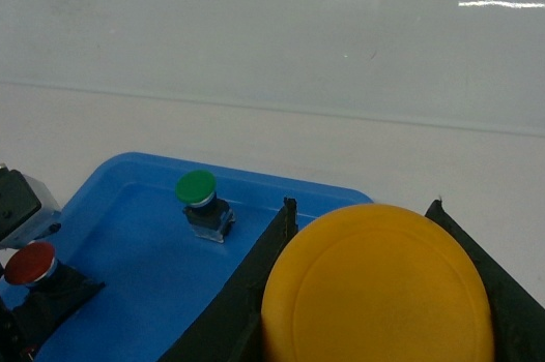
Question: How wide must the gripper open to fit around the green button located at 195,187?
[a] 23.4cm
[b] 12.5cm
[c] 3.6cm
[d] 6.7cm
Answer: [c]

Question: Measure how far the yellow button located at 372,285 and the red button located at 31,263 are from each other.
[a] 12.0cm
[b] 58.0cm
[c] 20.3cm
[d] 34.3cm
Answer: [d]

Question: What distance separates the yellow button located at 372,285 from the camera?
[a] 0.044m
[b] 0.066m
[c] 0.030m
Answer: [b]

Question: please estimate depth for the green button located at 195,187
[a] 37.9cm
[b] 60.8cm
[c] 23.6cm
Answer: [a]

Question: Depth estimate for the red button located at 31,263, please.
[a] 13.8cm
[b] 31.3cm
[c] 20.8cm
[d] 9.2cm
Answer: [b]

